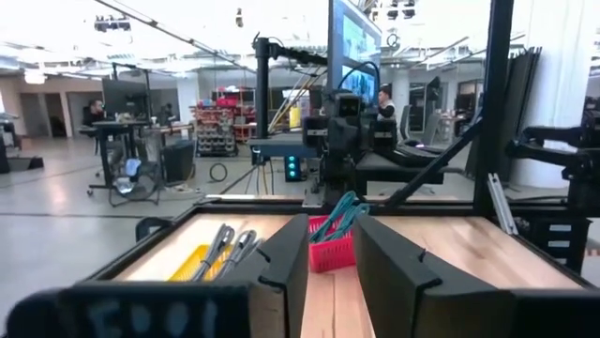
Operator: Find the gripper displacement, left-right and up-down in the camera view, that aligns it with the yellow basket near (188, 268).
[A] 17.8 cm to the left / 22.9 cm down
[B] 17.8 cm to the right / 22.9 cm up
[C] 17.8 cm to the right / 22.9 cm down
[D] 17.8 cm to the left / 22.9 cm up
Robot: A
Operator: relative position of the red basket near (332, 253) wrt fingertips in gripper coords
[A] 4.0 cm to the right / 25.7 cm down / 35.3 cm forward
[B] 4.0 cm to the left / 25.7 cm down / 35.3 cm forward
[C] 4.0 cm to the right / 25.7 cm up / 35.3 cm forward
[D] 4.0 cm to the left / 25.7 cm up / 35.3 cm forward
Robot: A
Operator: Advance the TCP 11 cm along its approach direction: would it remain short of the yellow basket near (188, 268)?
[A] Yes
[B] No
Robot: A
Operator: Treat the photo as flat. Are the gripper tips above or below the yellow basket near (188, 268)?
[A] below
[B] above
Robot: B
